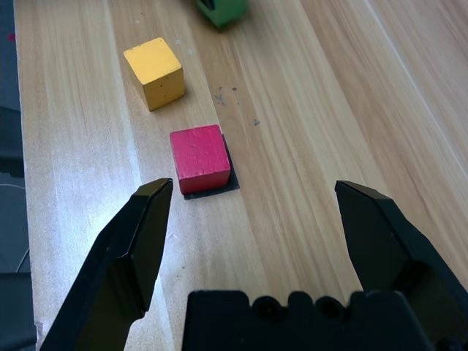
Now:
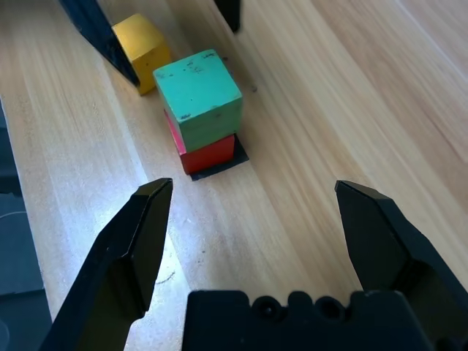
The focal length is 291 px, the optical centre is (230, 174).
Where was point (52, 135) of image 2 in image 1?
[61, 134]
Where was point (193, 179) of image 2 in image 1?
[185, 198]
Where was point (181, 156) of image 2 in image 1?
[178, 178]
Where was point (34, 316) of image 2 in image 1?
[10, 298]
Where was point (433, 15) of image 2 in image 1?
[428, 82]
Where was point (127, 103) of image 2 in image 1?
[136, 116]
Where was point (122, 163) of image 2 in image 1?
[122, 172]
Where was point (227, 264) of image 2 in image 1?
[203, 282]
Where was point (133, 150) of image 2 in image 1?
[135, 161]
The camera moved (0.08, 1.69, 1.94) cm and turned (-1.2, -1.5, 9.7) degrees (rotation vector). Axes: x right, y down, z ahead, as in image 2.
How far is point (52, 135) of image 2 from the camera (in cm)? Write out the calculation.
In image 1: (61, 134)
Lens distortion: small
With the camera's turn undone = (61, 134) rotated by (1.2, 1.5, -9.7) degrees = (66, 157)
Shift in y = 157 - 135 = 22 px
Pixels from centre = 157 - 174 = -17 px
Depth = (focal length * move down - pixels from centre * move ahead) / shift = (291 * 1.69 - (-17) * 1.94) / 22 = (491.79 - (-32.98)) / 22 = 524.77 / 22 = 23.9 cm
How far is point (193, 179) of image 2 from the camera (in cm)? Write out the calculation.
In image 1: (185, 198)
Lens distortion: small
With the camera's turn undone = (185, 198) rotated by (1.2, 1.5, -9.7) degrees = (197, 198)
Shift in y = 198 - 179 = 19 px
Pixels from centre = 198 - 174 = 24 px
Depth = (focal length * move down - pixels from centre * move ahead) / shift = (291 * 1.69 - 24 * 1.94) / 19 = (491.79 - 46.56) / 19 = 445.23 / 19 = 23.4 cm
